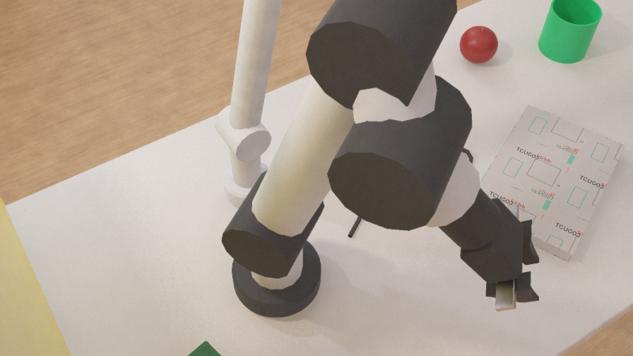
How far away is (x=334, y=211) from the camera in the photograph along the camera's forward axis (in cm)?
106.2

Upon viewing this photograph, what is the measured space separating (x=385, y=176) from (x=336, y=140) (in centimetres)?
11.1

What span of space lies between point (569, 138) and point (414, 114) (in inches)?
25.91

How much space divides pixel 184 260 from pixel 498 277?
19.17 inches

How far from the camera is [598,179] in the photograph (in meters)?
1.080

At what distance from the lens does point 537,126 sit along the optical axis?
1.145 m

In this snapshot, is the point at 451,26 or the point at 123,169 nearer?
the point at 123,169

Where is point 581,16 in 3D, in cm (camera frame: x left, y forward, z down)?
(-47.5, 127.3, -29.0)

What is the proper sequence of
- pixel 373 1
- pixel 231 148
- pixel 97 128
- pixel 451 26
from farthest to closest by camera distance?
1. pixel 97 128
2. pixel 451 26
3. pixel 231 148
4. pixel 373 1

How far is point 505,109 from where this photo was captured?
119.4 centimetres

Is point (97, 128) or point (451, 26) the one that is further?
point (97, 128)

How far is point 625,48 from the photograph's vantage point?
129.2 centimetres

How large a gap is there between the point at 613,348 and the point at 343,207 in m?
0.906

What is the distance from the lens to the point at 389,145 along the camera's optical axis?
541 millimetres

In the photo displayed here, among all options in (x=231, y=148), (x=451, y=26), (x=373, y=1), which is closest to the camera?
(x=373, y=1)

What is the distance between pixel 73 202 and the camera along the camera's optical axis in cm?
106.5

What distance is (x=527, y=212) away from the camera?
3.413 feet

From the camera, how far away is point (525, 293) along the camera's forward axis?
2.249 feet

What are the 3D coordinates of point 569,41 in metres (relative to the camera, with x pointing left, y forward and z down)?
(-0.437, 1.225, -0.236)

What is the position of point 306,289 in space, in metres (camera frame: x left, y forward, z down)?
(0.014, 0.941, 0.149)

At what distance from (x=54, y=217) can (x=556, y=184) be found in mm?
753

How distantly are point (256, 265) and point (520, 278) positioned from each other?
0.329m
